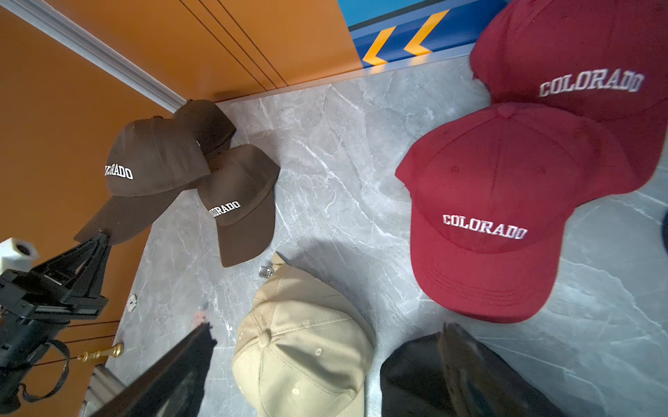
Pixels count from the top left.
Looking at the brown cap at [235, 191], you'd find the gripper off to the right in this shot.
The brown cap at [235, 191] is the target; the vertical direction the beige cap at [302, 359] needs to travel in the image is up.
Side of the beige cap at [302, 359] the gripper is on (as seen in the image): right
